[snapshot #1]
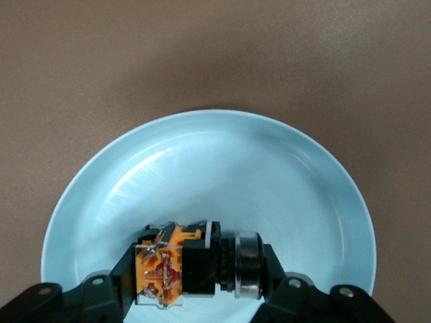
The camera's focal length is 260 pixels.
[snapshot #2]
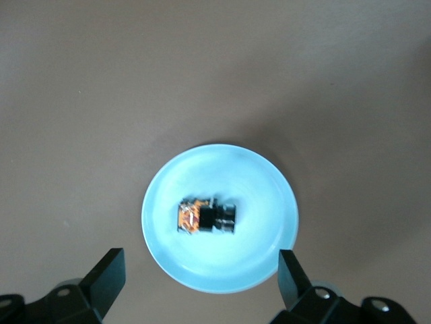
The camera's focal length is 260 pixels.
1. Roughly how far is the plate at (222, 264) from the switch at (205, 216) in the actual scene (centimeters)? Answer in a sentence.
As the crow flies, the plate at (222, 264) to the switch at (205, 216) is 7.8cm.
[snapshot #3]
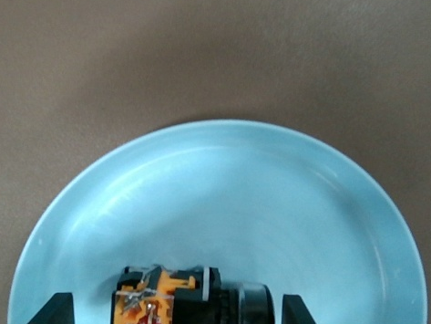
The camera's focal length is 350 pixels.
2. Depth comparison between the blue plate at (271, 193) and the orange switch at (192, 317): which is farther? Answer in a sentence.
Of the blue plate at (271, 193) and the orange switch at (192, 317), the more distant from the viewpoint is the blue plate.
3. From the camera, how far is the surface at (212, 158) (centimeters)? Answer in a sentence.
Looking through the camera, the surface at (212, 158) is about 15.1cm away.
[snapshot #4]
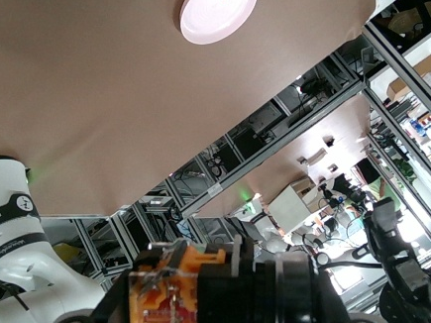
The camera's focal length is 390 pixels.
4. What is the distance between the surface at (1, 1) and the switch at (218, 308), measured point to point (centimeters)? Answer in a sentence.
The switch at (218, 308) lies at a distance from the surface at (1, 1) of about 60.0cm.
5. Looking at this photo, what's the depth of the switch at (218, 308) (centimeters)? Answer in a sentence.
The range from the camera to the switch at (218, 308) is 12.9cm.
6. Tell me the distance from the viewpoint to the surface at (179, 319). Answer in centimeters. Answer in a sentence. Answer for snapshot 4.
The distance from the camera to the surface at (179, 319) is 13.1cm.
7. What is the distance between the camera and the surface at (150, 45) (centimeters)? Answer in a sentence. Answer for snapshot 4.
Seen from the camera, the surface at (150, 45) lies at a depth of 80.0cm.
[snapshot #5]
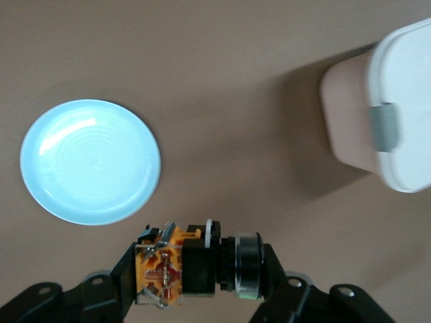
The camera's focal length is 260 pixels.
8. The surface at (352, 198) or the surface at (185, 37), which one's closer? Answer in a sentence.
When the surface at (185, 37) and the surface at (352, 198) are compared by distance to the camera, the closer is the surface at (185, 37).
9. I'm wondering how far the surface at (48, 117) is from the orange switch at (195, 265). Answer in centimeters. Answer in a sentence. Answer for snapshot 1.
The direct distance between the orange switch at (195, 265) and the surface at (48, 117) works out to 11.3cm.
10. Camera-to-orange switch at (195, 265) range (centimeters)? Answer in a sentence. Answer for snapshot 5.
The picture puts the orange switch at (195, 265) at a depth of 12.7cm.
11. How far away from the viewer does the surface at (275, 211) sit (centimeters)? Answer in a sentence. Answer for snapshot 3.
The depth of the surface at (275, 211) is 15.9cm.
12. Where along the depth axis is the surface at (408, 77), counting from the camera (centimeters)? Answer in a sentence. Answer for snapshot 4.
From where the picture was taken, the surface at (408, 77) is about 114.7cm away.
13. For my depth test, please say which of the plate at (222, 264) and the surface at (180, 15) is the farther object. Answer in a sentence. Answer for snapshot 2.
Between the plate at (222, 264) and the surface at (180, 15), the greater distance from the camera belongs to the plate at (222, 264).
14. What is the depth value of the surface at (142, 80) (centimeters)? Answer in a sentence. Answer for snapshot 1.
The distance between the lens and the surface at (142, 80) is 14.3cm.
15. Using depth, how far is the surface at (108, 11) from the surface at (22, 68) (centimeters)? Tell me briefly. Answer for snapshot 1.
Straight-line distance, the surface at (108, 11) to the surface at (22, 68): 5.5cm.
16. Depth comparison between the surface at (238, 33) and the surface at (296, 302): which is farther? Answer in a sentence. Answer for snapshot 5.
Comparing the surface at (296, 302) and the surface at (238, 33), the more distant object is the surface at (238, 33).
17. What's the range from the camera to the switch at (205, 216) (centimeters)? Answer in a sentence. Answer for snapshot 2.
Judging by eye, the switch at (205, 216) is 30.1cm from the camera.
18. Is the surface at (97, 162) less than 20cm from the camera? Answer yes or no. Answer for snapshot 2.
no
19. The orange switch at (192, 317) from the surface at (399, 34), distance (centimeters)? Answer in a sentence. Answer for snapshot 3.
The straight-line distance between the orange switch at (192, 317) and the surface at (399, 34) is 15.5cm.
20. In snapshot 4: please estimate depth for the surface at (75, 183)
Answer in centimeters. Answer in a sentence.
Measured from the camera, the surface at (75, 183) is 113.4cm away.
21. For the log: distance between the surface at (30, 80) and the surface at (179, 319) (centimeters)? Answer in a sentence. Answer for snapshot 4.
The segment joining the surface at (30, 80) and the surface at (179, 319) has a length of 69.8cm.
